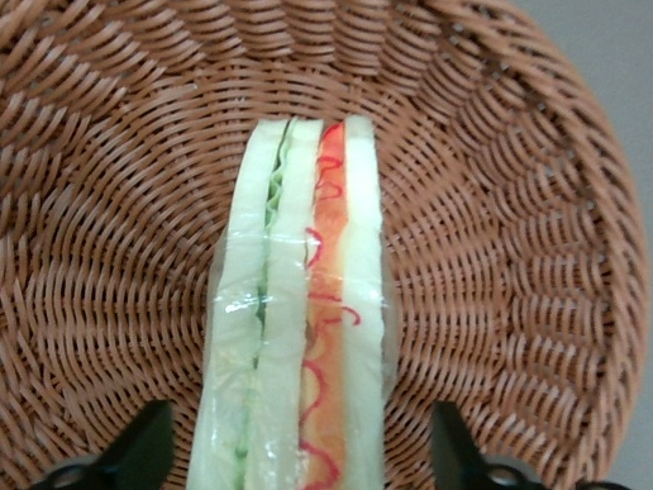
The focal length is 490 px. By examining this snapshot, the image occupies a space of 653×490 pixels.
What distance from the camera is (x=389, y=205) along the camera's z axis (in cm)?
21.3

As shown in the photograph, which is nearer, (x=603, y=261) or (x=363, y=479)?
(x=363, y=479)

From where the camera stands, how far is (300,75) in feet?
0.693

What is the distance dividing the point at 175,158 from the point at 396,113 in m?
0.097

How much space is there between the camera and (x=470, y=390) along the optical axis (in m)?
0.229

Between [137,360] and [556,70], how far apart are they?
20.9cm

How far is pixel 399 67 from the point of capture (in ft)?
0.654

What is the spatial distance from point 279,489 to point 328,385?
0.028 m

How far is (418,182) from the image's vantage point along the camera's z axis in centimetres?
21.3

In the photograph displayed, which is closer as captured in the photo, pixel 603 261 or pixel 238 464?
pixel 238 464

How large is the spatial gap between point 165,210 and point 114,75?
58 mm

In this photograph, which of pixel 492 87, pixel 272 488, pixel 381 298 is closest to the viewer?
pixel 272 488

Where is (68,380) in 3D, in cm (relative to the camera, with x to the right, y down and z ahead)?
(-11.8, 6.2, 22.7)

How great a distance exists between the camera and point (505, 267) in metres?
0.225

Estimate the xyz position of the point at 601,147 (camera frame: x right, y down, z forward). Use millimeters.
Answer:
(99, -35, 173)

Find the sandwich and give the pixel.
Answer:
(301, 365)

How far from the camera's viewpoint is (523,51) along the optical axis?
170 mm

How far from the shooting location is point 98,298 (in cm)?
22.2
